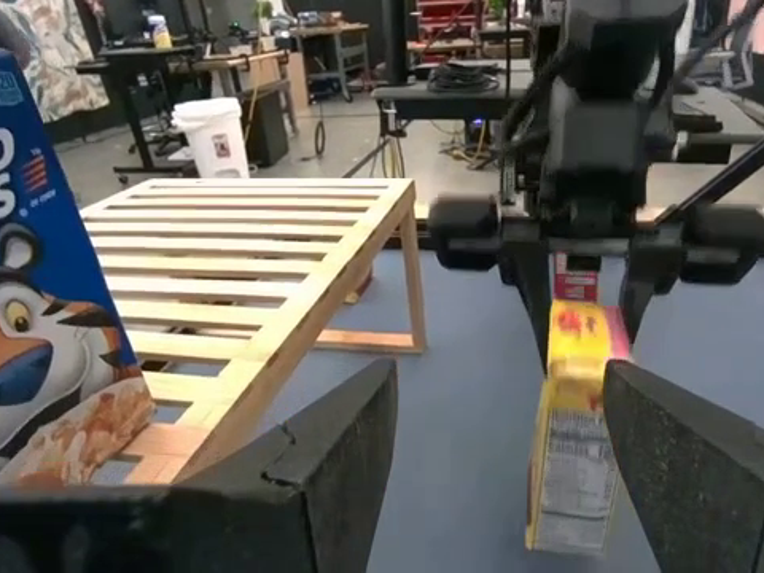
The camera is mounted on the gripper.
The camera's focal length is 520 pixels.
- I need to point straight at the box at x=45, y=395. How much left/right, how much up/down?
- left: 12.4 centimeters; down: 2.0 centimeters
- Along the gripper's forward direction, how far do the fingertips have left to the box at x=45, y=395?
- around 2.7 centimeters
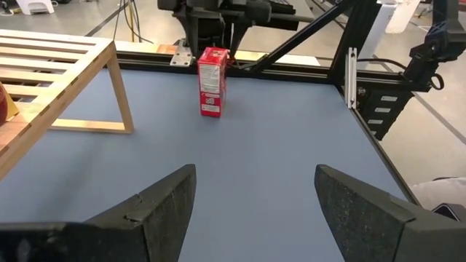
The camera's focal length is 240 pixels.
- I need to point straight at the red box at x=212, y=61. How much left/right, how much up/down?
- left: 5.0 centimeters; up: 3.3 centimeters
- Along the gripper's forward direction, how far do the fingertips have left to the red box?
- around 33.0 centimeters
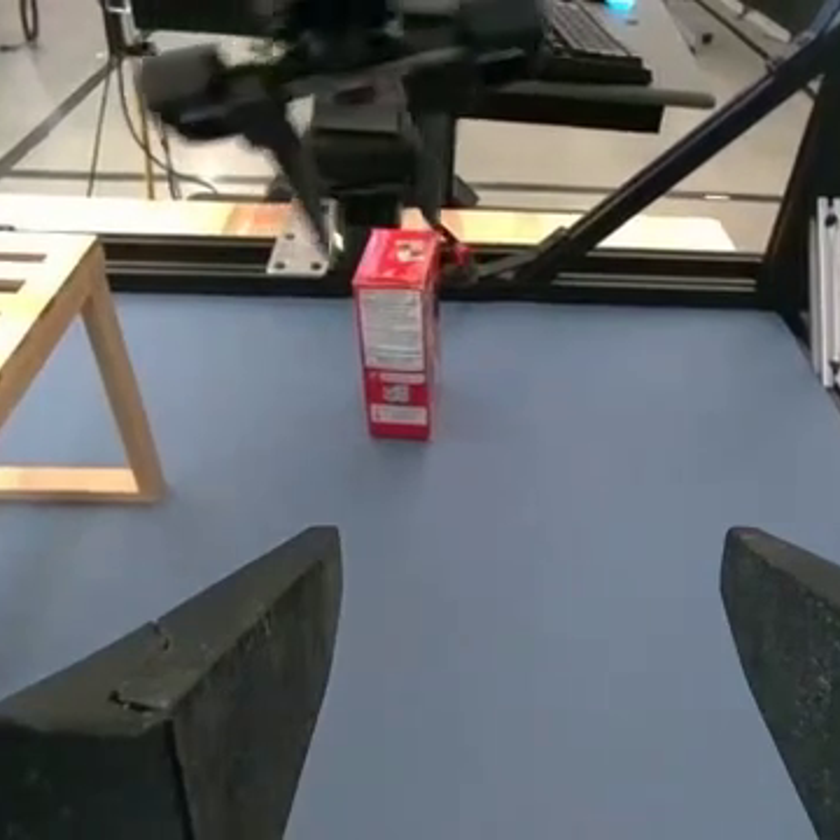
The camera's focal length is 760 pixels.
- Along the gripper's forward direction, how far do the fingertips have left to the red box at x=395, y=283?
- around 33.8 centimeters
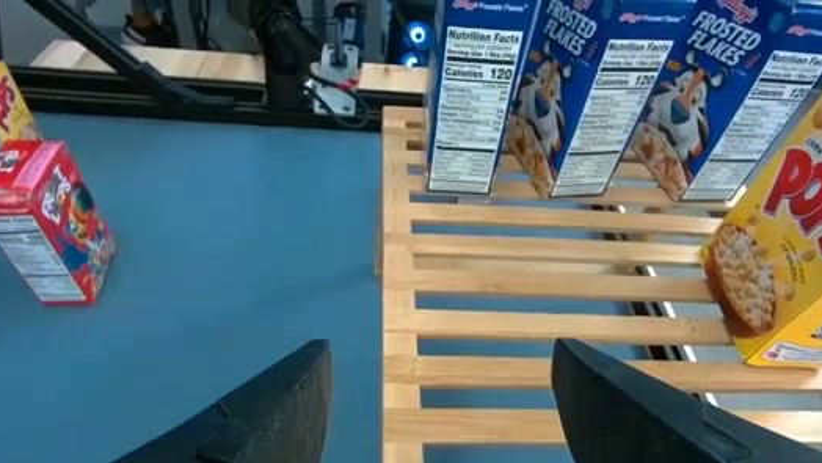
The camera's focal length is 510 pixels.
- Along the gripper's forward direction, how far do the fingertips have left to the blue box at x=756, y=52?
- around 19.4 centimeters
